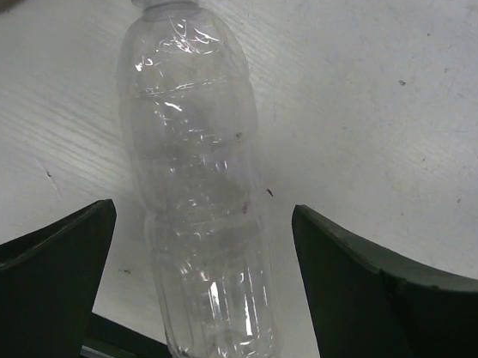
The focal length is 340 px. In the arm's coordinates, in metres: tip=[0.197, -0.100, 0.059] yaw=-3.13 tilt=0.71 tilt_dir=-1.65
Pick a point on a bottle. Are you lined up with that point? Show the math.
Bottle: pixel (189, 111)
Where the gripper would land if it went straight down: (198, 185)
Error right in the picture ≈ -0.006 m
Error up in the picture ≈ 0.043 m
Picture right, in the arm's axes = (cos(yaw), sin(yaw)) = (cos(-3.13), sin(-3.13)) = (-1.000, -0.012)
Picture up, in the arm's axes = (-sin(yaw), cos(yaw)) = (0.012, -1.000)
Move = error right * picture right + error up * picture up = -0.006 * (-1.000, -0.012) + 0.043 * (0.012, -1.000) = (0.007, -0.043) m
Target = tip + move = (0.197, -0.100) + (0.007, -0.043) = (0.204, -0.143) m
Length of the move = sqrt(0.007^2 + (-0.043)^2) = 0.044 m
Lined up (within 0.02 m)? 0.044 >= 0.02, so no
